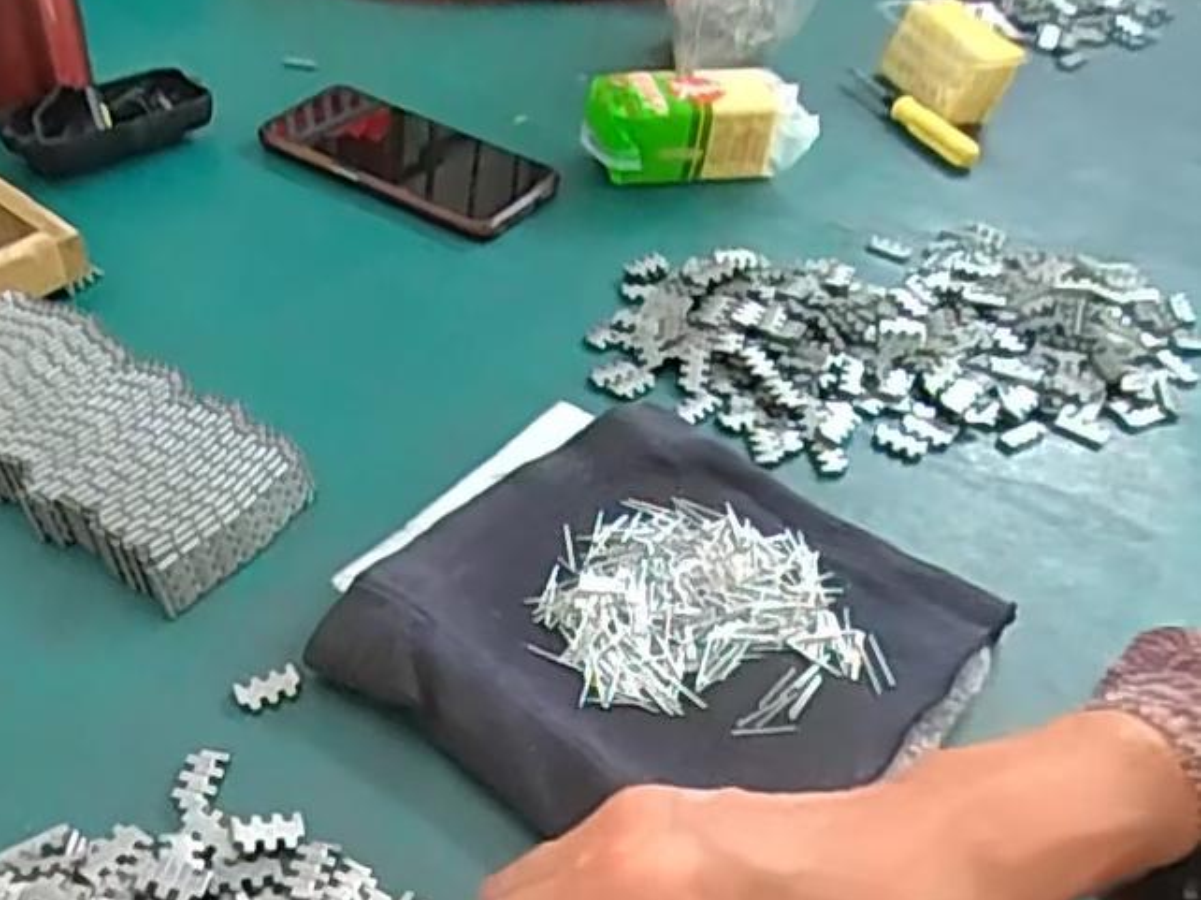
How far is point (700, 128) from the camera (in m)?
0.622
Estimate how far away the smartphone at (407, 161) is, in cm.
64.4
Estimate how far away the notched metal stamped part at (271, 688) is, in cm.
39.8
